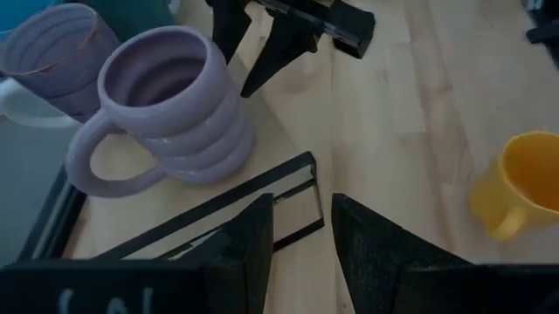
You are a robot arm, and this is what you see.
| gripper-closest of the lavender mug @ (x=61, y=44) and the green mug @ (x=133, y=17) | The lavender mug |
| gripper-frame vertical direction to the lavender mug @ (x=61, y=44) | Up |
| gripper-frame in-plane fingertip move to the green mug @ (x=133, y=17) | Left by 7.0 in / up by 3.9 in |
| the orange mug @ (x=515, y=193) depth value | 10.1 in |
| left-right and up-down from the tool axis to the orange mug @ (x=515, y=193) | Right by 8.0 in / down by 2.4 in |
